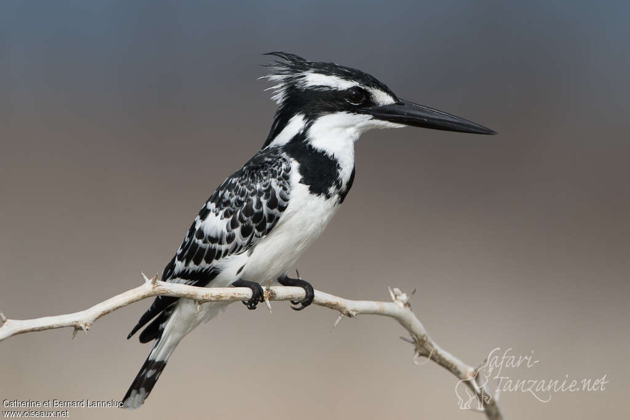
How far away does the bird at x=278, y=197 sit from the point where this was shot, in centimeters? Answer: 49.1
